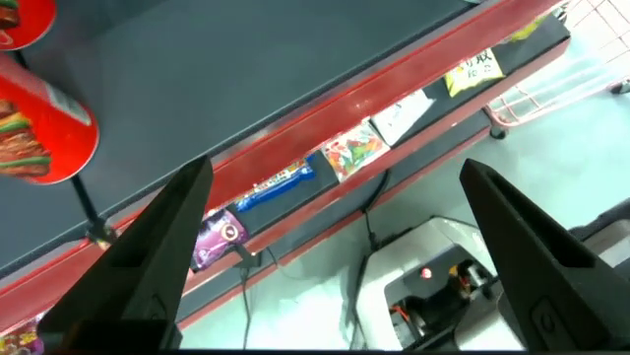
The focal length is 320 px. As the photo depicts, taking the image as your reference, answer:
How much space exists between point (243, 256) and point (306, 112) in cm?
48.5

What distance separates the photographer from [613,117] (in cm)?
124.1

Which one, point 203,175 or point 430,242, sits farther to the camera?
point 430,242

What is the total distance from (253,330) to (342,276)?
33.9 centimetres

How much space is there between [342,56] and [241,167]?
11.6 centimetres

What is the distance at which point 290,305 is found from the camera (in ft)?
3.504

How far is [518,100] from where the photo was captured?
1.163 metres

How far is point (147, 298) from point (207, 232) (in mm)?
579

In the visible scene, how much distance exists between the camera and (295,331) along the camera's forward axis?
3.470 feet

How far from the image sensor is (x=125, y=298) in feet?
0.225

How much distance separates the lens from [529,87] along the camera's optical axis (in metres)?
1.179

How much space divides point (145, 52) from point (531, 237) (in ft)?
0.926

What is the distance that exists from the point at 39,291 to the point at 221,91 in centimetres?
19.7

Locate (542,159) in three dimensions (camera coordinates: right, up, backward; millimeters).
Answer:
(869, 84, -1198)

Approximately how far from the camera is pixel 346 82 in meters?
0.246

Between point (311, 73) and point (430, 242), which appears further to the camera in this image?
point (430, 242)

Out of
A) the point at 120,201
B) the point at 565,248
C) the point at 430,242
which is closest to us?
the point at 565,248

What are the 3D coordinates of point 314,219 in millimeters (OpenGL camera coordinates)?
(7, -122, -1049)

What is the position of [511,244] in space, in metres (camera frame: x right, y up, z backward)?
(0.060, -0.019, -0.096)

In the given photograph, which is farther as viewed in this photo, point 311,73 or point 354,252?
point 354,252

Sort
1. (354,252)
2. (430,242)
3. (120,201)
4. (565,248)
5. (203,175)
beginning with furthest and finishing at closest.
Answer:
(354,252) → (430,242) → (120,201) → (203,175) → (565,248)

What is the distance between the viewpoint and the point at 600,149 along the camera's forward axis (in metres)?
1.219

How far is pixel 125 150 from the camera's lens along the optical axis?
0.236 metres
